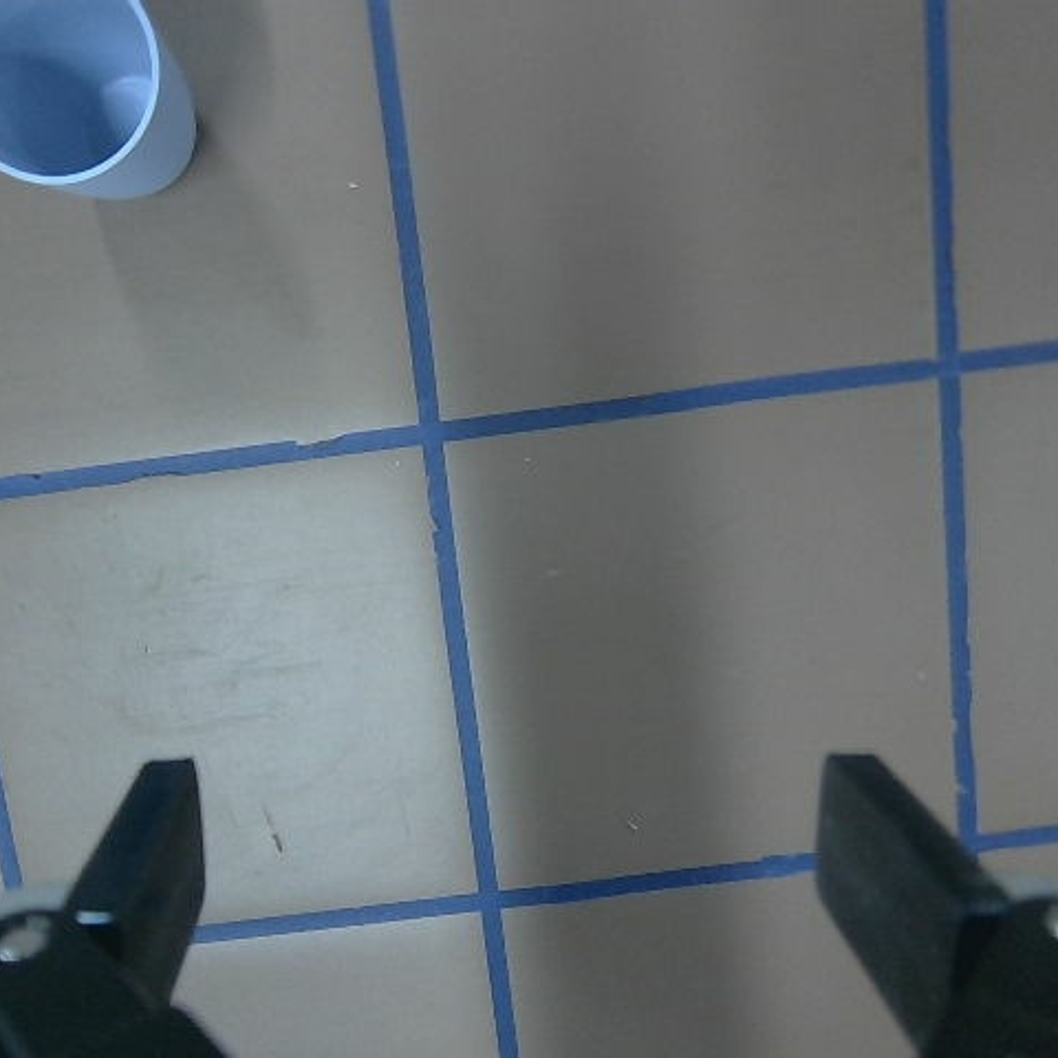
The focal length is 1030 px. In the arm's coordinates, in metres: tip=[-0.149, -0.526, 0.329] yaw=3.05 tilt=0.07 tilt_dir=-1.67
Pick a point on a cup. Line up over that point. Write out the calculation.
Cup: pixel (67, 93)
Going straight down, the gripper lands at: (475, 509)
Offset right in the image ≈ -0.175 m
Offset up in the image ≈ 0.188 m
Image right, in the arm's axes = (cos(yaw), sin(yaw)) = (cos(3.05), sin(3.05)) = (-0.996, 0.091)
Image up, in the arm's axes = (-sin(yaw), cos(yaw)) = (-0.091, -0.996)
Move = offset right · image right + offset up · image up = -0.175 · (-0.996, 0.091) + 0.188 · (-0.091, -0.996) = (0.157, -0.203) m
New position = tip + move = (-0.149, -0.526) + (0.157, -0.203) = (0.008, -0.729) m
Length of the move = √(0.157² + (-0.203)²) = 0.257 m
Lined up already (within 0.02 m)? 0.257 ≥ 0.02, so no
